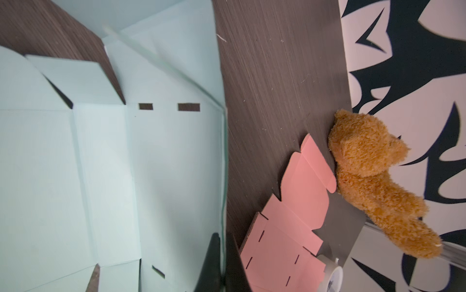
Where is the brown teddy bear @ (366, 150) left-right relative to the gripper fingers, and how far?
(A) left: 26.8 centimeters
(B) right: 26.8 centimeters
(B) right: 26.8 centimeters
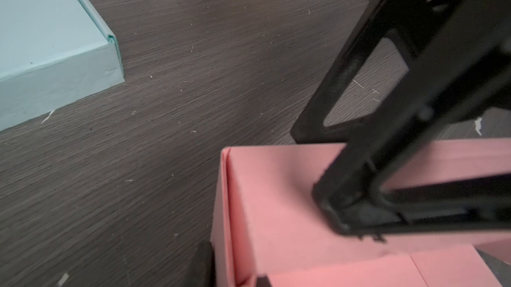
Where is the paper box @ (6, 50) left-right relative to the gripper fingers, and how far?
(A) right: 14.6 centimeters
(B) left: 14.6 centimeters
(B) left: 14.6 centimeters
